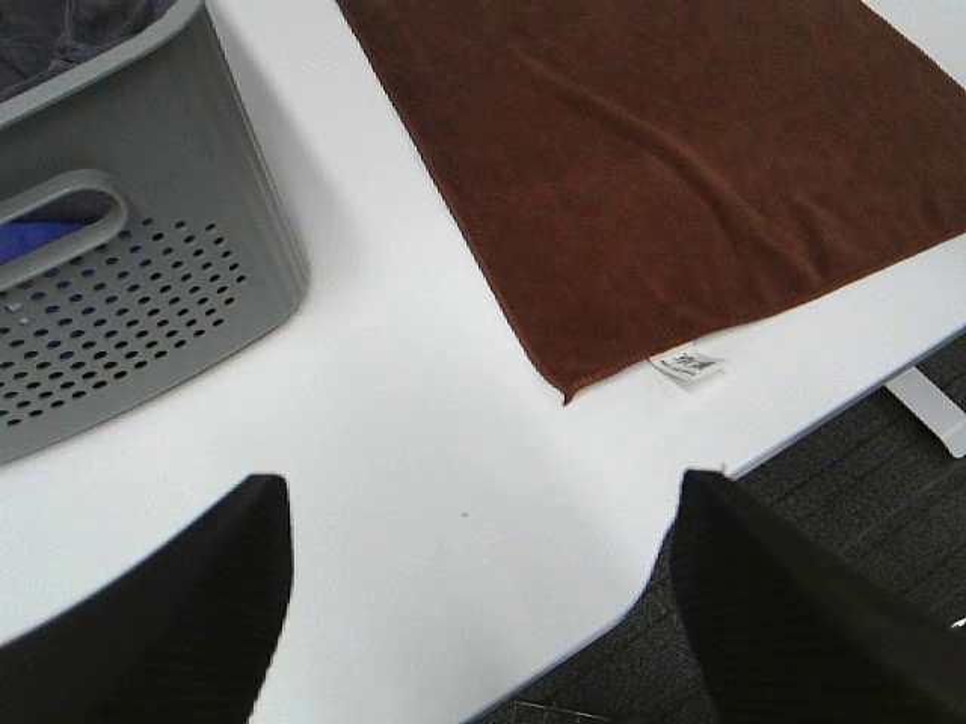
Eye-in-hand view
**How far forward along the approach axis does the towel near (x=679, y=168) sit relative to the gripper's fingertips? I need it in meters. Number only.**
0.363

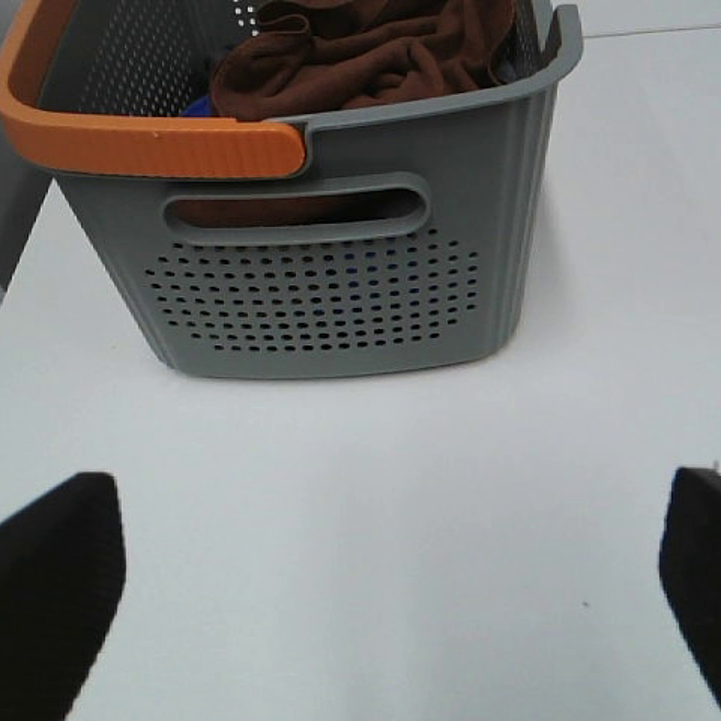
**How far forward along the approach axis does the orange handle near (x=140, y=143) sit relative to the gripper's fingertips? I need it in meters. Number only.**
0.210

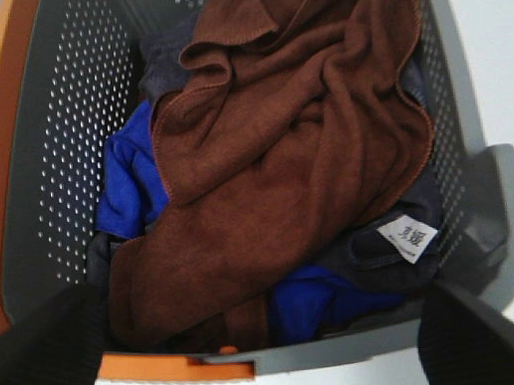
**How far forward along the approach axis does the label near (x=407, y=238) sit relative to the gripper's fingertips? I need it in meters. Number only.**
0.185

